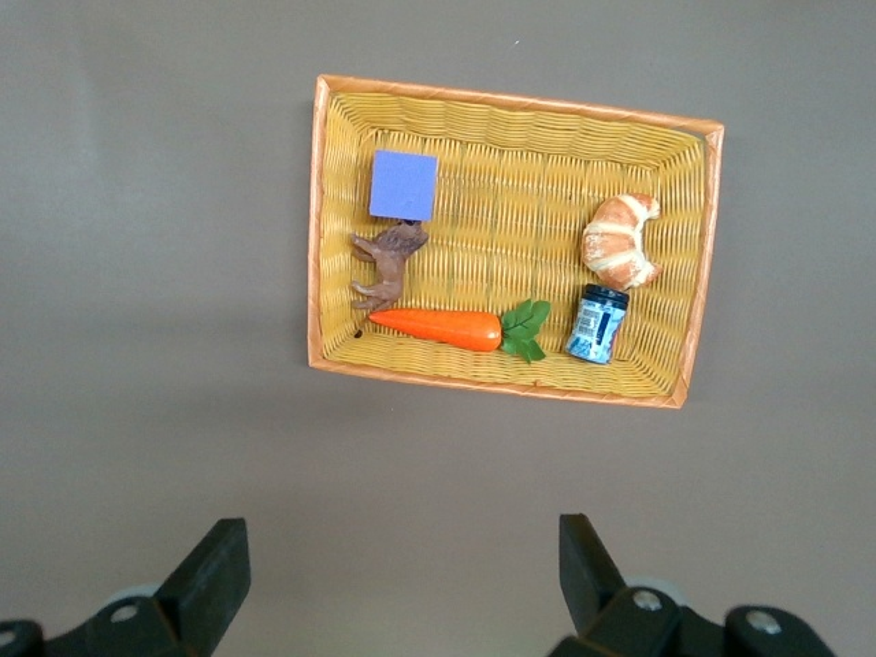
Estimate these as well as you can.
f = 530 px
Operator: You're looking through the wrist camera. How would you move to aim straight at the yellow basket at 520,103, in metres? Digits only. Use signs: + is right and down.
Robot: [+0.089, -0.232]
